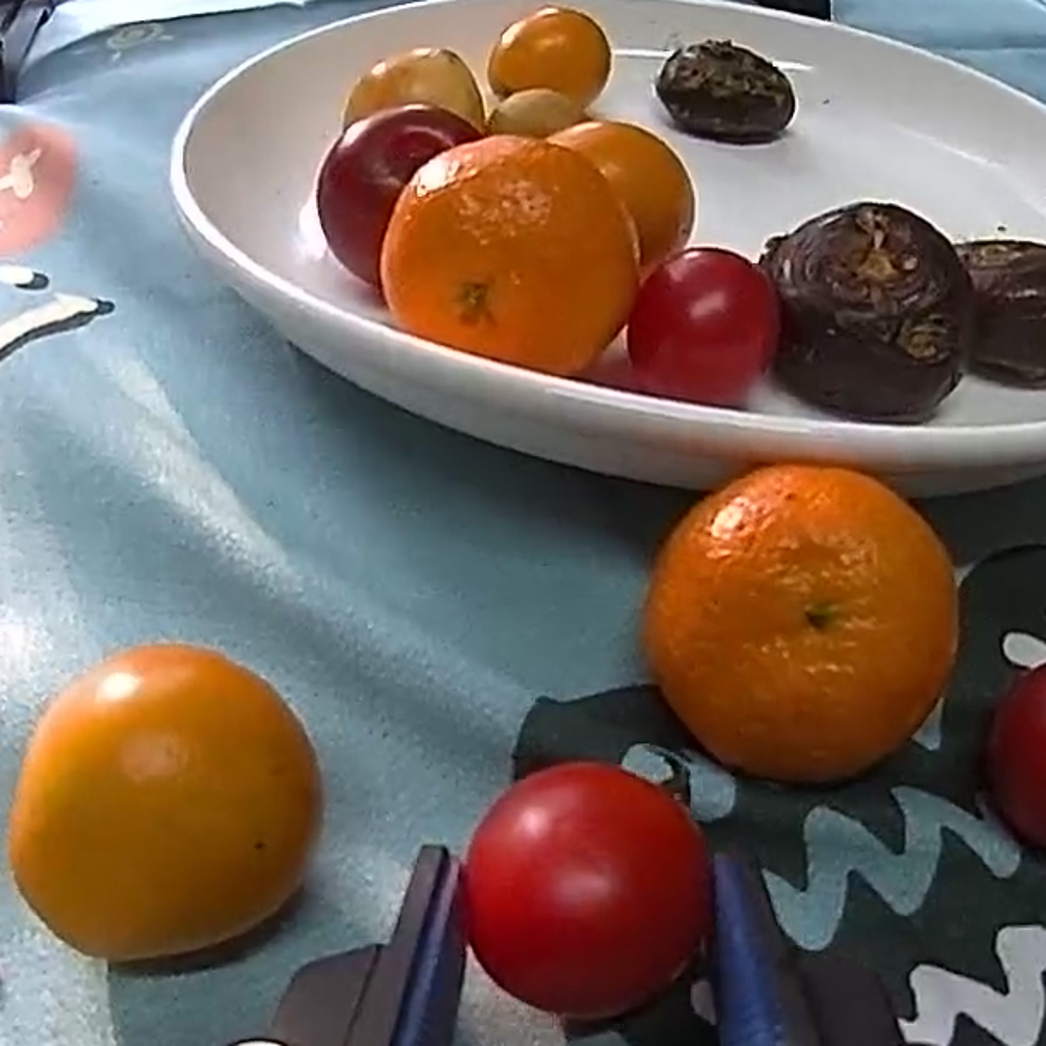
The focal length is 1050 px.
(1) With an aperture of 20 mm, is the gripper too narrow for the small orange fruit @ <804, 597>?
Options: Yes | No
Solution: Yes
(2) Considering only the image's vertical axis, to reach the small orange fruit @ <804, 597>, which way does the white plate @ <908, 127> need to move?
Options: down | up
Solution: down
(3) Considering only horizontal position, should the small orange fruit @ <804, 597> be moved right or left to be centred in the frame?
Options: left | right
Solution: left
(4) Against the small orange fruit @ <804, 597> as a reference, what is the depth of the white plate @ <908, 127> relative to the camera? Answer farther or closer.
Options: farther | closer
Solution: farther
(5) which way must the white plate @ <908, 127> travel sideways to end up centred in the photo?
Options: right | left
Solution: left
